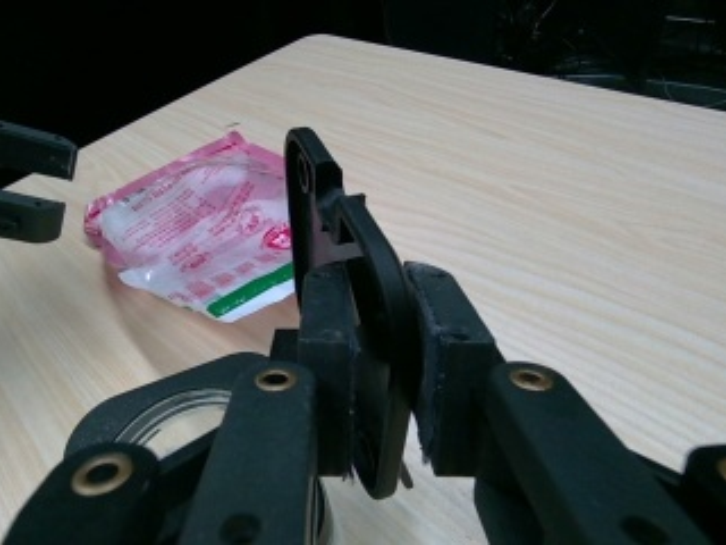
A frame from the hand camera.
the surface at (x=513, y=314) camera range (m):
0.275
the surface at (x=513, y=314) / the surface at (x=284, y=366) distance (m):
0.223
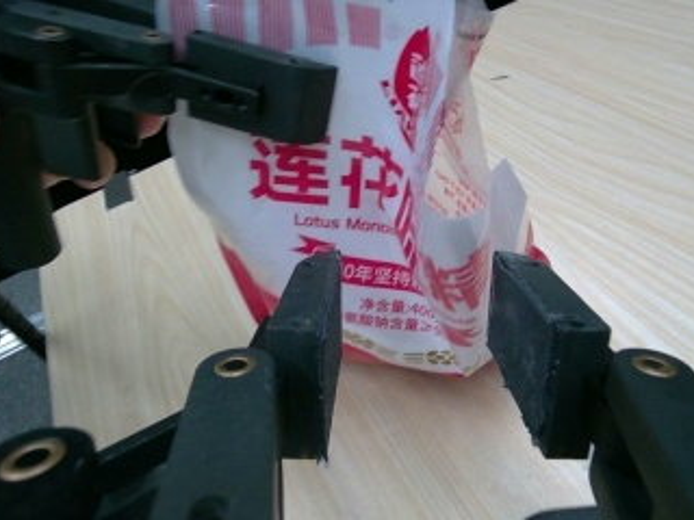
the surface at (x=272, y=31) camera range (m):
0.126
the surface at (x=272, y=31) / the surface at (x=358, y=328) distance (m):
0.101
